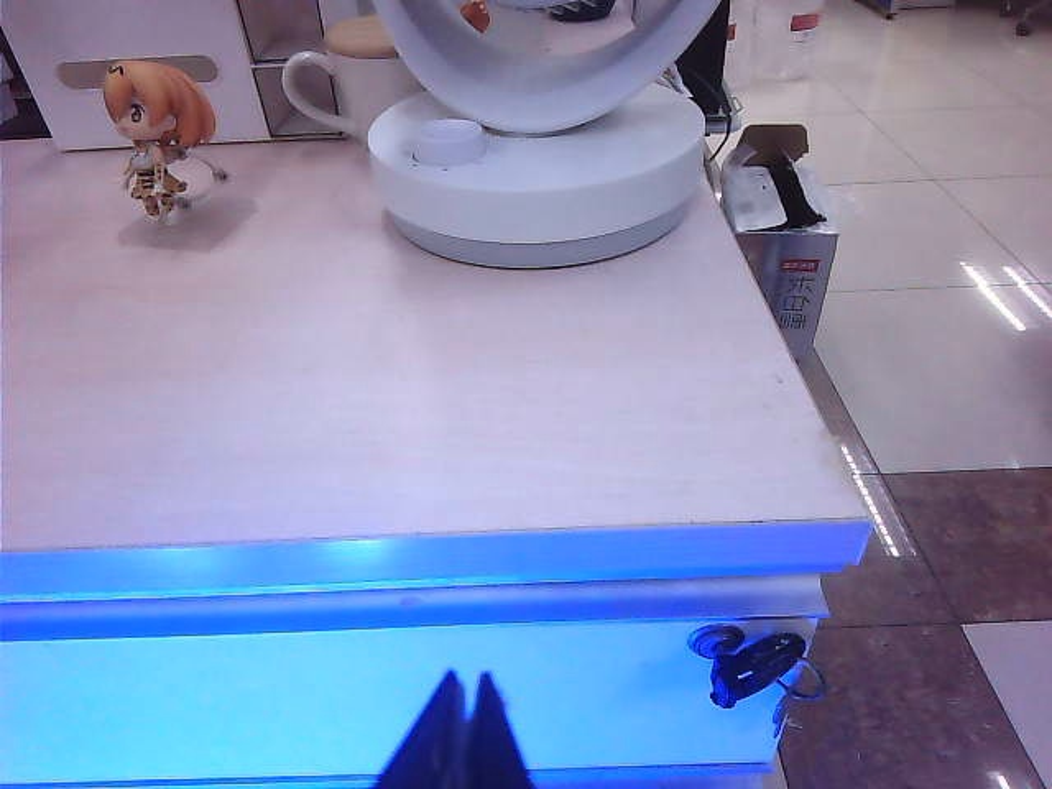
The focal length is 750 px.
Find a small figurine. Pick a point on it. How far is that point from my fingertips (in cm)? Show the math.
Where the fingertips would meet: pixel (465, 683), depth ≈ 9.6 cm
Small figurine: pixel (158, 107), depth ≈ 42.3 cm
Ahead = object depth - fingertip depth = 42.3 - 9.6 = 32.7 cm
Right of the fingertips ≈ -20.3 cm
Down from the fingertips ≈ -19.8 cm
Total distance = √(ahead² + right² + down²) = √(32.7² + (-20.3)² + (-19.8)²) = 43.3 cm
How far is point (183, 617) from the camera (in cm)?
30.5
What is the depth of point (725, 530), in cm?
27.1
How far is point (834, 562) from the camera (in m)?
0.282
